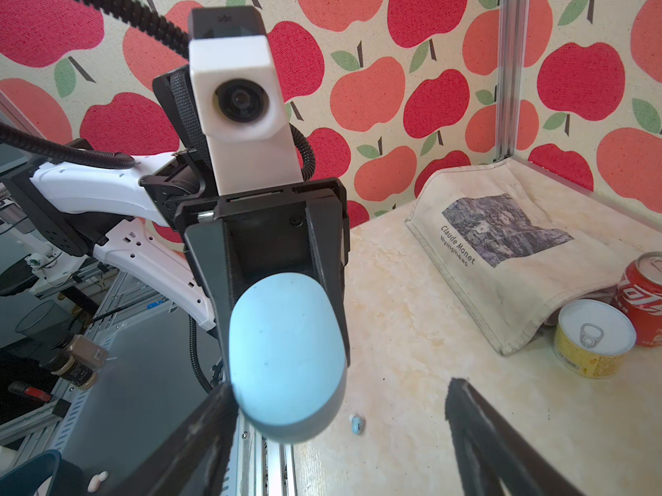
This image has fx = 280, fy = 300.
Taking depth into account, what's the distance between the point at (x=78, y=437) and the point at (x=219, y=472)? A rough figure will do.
0.74 m
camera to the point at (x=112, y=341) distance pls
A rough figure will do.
0.77 m
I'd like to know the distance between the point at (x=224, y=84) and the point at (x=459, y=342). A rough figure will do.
0.48 m
